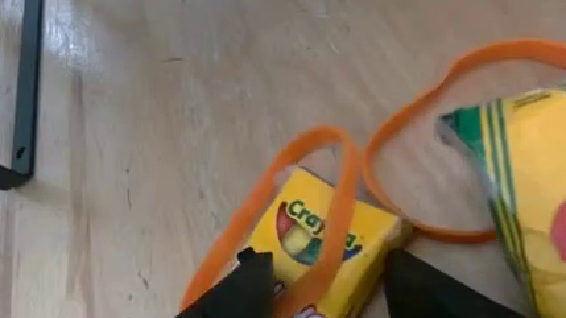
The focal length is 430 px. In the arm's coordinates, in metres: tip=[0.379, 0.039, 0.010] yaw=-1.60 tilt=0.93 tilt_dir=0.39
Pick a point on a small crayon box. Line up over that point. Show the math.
Small crayon box: pixel (313, 251)
Spot straight below the gripper: (328, 266)
Gap right in the image: about -0.004 m
Gap up in the image: about 0.005 m
Image right, in the arm's axes = (cos(yaw), sin(yaw)) = (cos(-1.60), sin(-1.60)) = (-0.029, -1.000)
Image up, in the arm's axes = (-sin(yaw), cos(yaw)) = (1.000, -0.029)
Move = gap right * image right + gap up * image up = -0.004 * (-0.029, -1.000) + 0.005 * (1.000, -0.029) = (0.005, 0.004) m
Target = tip + move = (0.379, 0.039) + (0.005, 0.004) = (0.384, 0.043) m
Length of the move = sqrt(0.005^2 + 0.004^2) = 0.006 m
Lined up before the move (within 0.02 m)? 0.006 < 0.02, so yes
